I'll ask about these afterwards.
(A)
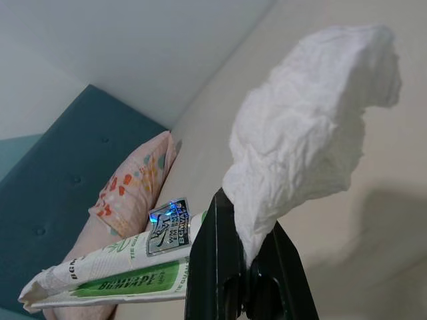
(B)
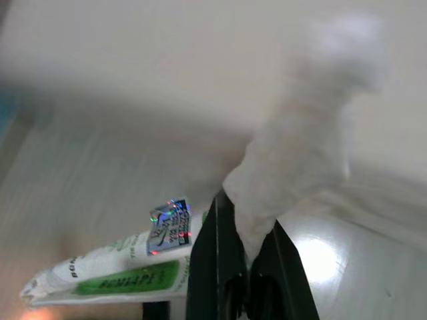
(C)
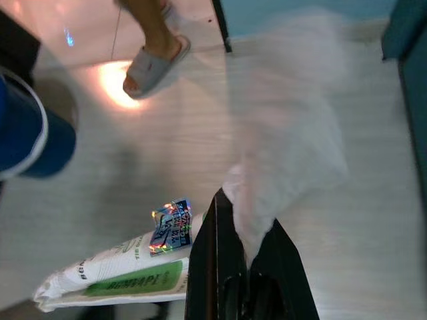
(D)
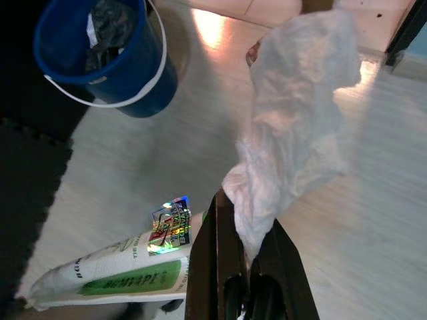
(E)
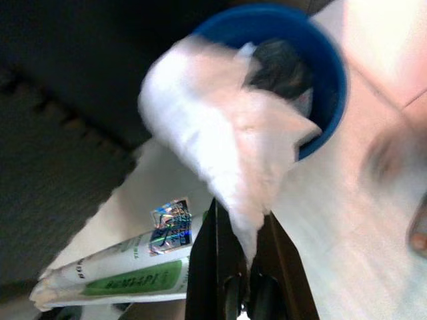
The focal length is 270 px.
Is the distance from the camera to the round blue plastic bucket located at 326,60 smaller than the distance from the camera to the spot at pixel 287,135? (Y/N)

N

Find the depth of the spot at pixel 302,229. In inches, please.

Close to 23.9 inches.

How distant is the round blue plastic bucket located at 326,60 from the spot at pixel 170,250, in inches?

Roughly 17.3 inches in a straight line.

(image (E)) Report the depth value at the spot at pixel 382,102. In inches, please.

Roughly 25.3 inches from the viewpoint.

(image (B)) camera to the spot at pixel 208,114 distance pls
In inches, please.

That's 12.5 inches.

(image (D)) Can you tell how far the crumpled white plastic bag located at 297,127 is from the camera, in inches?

That's 2.8 inches.

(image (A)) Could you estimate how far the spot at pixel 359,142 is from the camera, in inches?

The depth is 2.8 inches.

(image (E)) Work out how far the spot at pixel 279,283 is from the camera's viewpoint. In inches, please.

Its depth is about 2.6 inches.

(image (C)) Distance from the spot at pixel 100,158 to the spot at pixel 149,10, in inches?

approx 19.8 inches

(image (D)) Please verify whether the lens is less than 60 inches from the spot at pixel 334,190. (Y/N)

Y

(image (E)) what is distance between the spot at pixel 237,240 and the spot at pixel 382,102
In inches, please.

Somewhere around 28.0 inches.

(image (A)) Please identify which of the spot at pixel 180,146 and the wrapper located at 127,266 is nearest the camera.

The wrapper located at 127,266, I think.

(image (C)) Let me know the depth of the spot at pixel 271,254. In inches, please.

I'd say 2.8 inches.

